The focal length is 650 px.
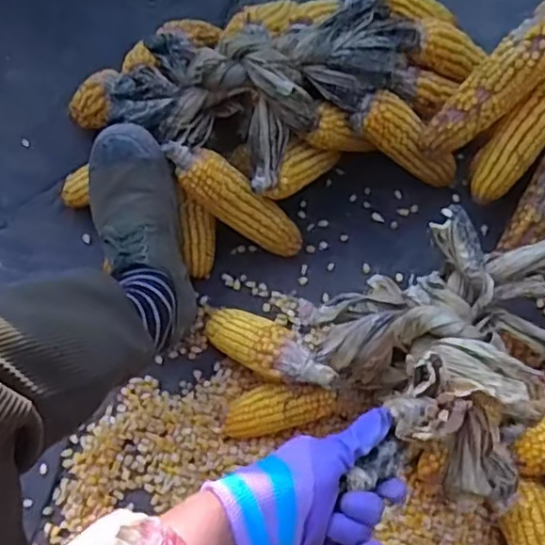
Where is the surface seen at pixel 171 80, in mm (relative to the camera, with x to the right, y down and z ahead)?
(-114, -217, 741)

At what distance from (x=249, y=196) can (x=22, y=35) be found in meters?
0.558

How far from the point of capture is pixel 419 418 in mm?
481

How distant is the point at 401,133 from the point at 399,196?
12.0 cm

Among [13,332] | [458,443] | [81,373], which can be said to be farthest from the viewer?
[458,443]

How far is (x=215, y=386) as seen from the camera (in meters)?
0.778

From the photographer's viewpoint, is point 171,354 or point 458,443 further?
point 171,354

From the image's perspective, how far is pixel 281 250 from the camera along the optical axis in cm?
82.0

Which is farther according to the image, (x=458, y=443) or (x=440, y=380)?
(x=458, y=443)

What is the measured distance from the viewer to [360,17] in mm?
727

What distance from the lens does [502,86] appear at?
686 millimetres

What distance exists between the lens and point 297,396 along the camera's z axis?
2.272ft

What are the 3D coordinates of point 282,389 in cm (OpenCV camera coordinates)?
(1.1, 12.5, 69.7)

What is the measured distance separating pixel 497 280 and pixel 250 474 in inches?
13.18

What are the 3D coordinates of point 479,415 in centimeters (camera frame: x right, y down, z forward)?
(17.7, 12.3, 55.3)

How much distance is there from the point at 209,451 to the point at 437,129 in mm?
452

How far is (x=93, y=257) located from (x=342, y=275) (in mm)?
333

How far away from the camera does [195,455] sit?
74.6 cm

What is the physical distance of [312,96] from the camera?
2.410 ft

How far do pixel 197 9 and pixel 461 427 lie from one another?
0.780 m

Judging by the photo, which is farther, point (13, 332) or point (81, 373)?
point (81, 373)

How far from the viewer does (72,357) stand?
0.477 m

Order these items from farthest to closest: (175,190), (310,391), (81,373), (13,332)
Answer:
(175,190) > (310,391) > (81,373) > (13,332)
